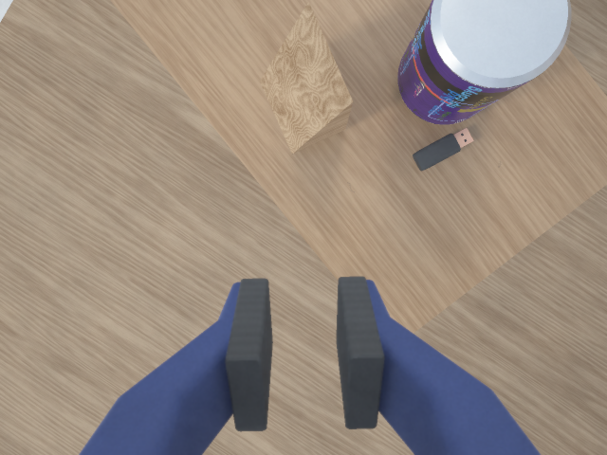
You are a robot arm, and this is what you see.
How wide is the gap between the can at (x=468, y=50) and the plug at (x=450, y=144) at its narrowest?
0.2 in
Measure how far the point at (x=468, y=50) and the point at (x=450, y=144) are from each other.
4.3 in
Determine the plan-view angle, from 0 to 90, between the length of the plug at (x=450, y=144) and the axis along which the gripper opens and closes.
27°
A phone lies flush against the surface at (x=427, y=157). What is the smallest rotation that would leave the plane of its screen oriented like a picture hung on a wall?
89°
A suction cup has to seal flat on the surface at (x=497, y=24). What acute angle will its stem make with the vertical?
0°
